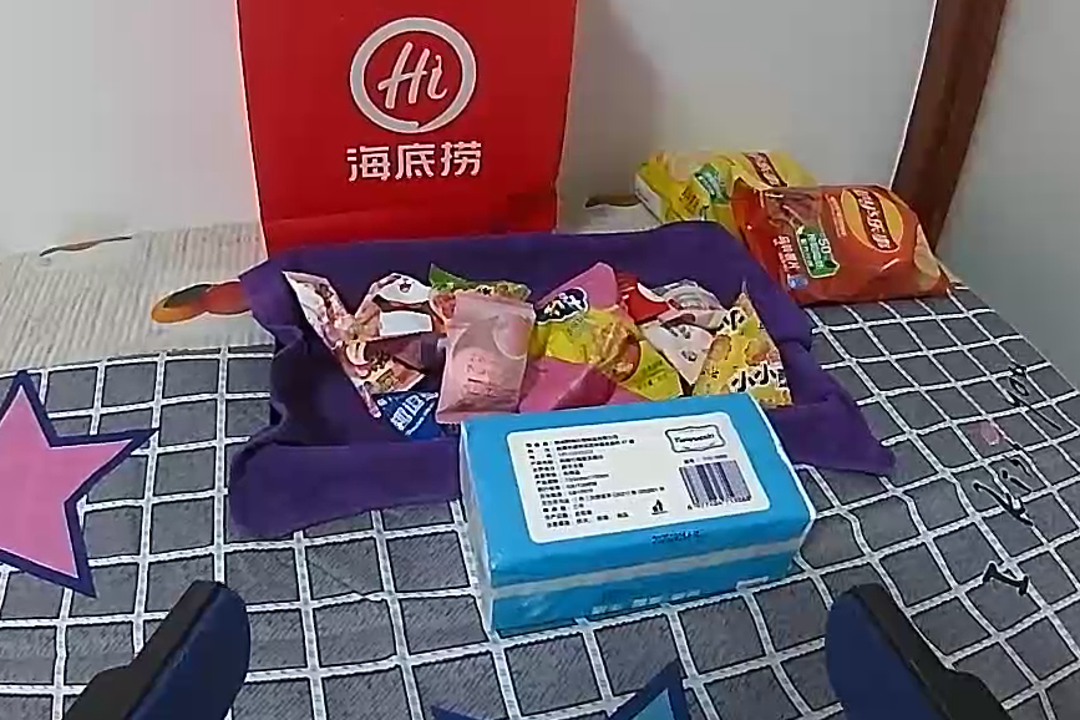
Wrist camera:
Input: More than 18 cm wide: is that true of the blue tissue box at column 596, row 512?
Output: no
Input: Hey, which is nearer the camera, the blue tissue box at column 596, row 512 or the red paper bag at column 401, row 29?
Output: the blue tissue box
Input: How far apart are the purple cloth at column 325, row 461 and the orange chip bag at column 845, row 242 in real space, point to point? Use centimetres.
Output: 43.5 cm
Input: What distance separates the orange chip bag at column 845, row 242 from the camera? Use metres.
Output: 0.577 m
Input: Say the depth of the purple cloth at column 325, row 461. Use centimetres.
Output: 37.9 cm
